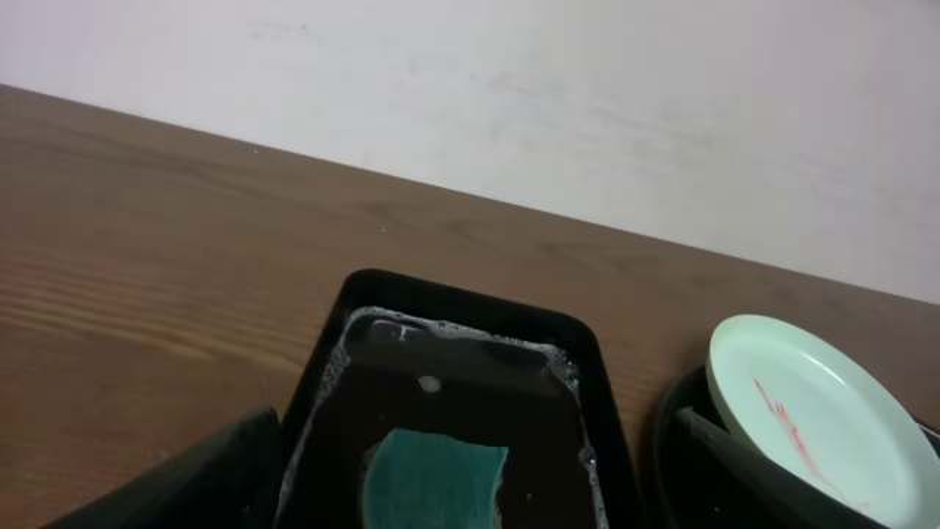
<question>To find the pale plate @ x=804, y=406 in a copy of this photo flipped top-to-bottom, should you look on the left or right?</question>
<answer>Right</answer>
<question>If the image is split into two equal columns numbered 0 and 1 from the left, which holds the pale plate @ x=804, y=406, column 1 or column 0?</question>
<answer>Column 1</answer>
